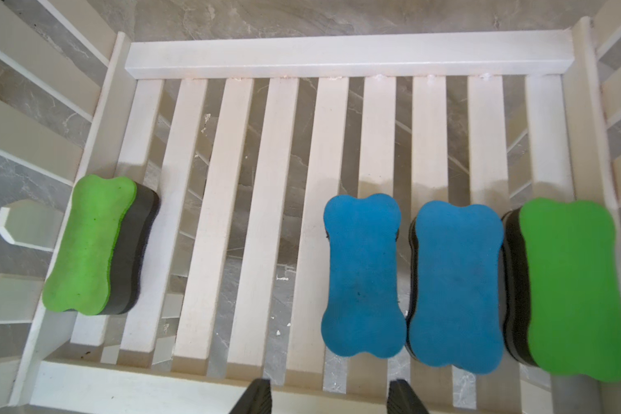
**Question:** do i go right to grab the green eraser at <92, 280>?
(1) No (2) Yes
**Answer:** 1

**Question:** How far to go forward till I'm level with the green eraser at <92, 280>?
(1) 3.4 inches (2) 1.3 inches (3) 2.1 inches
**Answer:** 3

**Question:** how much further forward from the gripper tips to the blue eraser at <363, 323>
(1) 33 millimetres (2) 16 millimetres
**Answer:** 1

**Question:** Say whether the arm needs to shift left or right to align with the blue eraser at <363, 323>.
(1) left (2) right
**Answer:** 2

